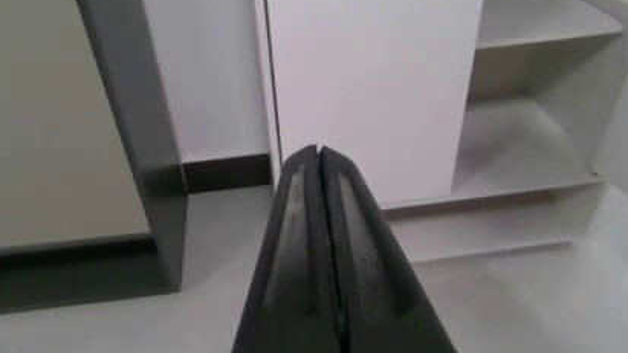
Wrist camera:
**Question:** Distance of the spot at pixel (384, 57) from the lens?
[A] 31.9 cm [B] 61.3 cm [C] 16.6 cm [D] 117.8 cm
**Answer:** B

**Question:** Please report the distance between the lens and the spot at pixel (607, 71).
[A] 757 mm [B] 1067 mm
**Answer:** A

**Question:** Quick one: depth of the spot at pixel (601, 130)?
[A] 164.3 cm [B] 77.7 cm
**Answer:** B

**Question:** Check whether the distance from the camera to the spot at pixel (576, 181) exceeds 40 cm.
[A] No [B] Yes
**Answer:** B

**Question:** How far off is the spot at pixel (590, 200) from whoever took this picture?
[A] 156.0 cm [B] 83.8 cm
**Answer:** B

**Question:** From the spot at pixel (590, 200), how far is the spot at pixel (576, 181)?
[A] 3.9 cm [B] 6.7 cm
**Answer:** B

